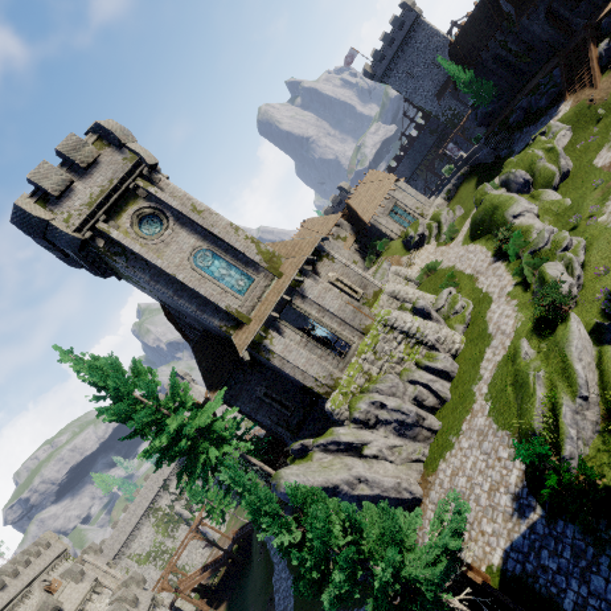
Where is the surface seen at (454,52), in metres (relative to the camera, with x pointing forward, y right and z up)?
(47.86, 17.59, 29.93)

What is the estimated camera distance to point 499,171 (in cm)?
4090

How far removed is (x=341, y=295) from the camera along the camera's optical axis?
26133 millimetres

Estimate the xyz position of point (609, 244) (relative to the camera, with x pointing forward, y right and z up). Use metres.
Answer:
(20.79, 15.69, 3.19)

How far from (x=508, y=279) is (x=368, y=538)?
17.8 metres

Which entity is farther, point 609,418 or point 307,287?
point 307,287

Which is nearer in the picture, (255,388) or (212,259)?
(212,259)

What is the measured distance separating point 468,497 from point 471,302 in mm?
13291

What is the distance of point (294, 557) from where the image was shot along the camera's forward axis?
12.2m

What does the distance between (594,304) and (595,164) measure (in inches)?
568

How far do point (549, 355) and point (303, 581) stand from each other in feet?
41.3

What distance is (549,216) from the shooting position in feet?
90.6

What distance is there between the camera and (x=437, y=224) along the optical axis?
137ft

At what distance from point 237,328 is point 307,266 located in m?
6.09

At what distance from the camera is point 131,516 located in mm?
76822

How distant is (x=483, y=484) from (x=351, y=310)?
12029mm

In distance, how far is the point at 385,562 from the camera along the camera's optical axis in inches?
495

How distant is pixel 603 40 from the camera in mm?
32154

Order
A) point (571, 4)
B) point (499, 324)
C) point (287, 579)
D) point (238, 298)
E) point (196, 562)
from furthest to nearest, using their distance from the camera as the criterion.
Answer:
point (196, 562)
point (571, 4)
point (287, 579)
point (238, 298)
point (499, 324)

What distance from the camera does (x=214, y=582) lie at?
2300 inches

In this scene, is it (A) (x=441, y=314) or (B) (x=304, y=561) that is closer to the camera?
(B) (x=304, y=561)

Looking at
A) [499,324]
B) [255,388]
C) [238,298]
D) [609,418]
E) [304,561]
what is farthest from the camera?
[255,388]

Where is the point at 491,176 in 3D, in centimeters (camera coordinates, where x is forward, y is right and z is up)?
(4250, 1941, 1349)
